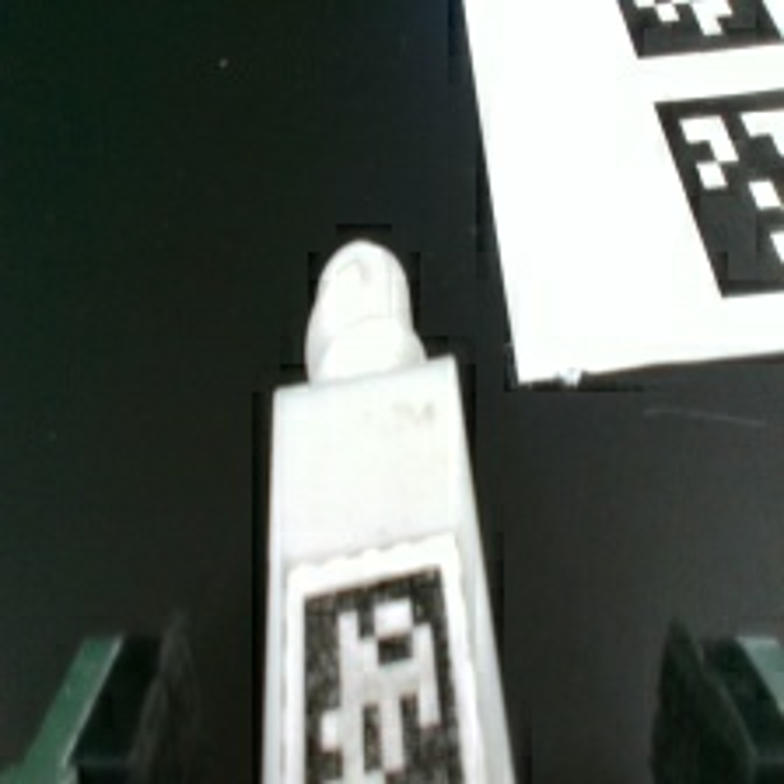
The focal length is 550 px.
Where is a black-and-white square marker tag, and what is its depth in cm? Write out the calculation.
Pixel: (379, 670)
Edge pixels: (288, 659), (470, 659)
Span in the image = 470 − 288 = 182 px
Physical span ≈ 2.4 cm
Depth = focal length × physical span ÷ span in the image = 550 × 2.4 ÷ 182 = 7.3 cm
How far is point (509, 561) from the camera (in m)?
0.112
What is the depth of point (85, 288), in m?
0.150
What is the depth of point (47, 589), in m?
0.115
